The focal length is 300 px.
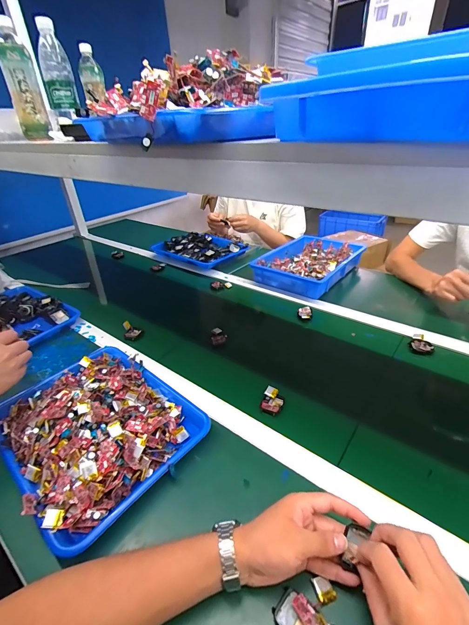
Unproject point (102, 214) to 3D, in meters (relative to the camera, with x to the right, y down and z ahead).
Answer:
(-0.754, -0.560, 1.730)

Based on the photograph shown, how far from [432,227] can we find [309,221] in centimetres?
194.1

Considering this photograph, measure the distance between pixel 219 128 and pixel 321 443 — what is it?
483mm

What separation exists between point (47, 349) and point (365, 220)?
264.9 centimetres

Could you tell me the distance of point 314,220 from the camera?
2.746 meters

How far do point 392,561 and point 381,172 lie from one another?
1.083ft

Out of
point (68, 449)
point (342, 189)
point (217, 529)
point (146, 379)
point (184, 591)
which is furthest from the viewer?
point (146, 379)

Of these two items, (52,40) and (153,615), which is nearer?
(153,615)

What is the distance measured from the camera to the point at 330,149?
261mm

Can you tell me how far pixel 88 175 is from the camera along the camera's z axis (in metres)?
0.532

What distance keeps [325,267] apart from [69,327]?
0.717m

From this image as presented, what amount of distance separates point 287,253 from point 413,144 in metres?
0.826

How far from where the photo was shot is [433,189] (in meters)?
0.227

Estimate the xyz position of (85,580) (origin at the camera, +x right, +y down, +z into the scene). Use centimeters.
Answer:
(-14.5, 26.1, 29.6)

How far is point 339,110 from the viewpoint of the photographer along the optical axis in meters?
0.237

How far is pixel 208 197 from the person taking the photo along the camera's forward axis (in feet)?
7.514

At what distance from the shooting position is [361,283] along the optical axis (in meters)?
1.048

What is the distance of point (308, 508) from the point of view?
340 millimetres

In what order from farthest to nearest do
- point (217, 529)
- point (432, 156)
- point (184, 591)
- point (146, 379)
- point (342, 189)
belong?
point (146, 379), point (217, 529), point (184, 591), point (342, 189), point (432, 156)

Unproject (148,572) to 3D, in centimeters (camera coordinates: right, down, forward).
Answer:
(-8.6, 25.9, 30.3)

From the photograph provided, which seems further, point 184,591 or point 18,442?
point 18,442

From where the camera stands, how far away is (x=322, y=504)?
342 mm

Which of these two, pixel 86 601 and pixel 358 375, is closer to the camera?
pixel 86 601
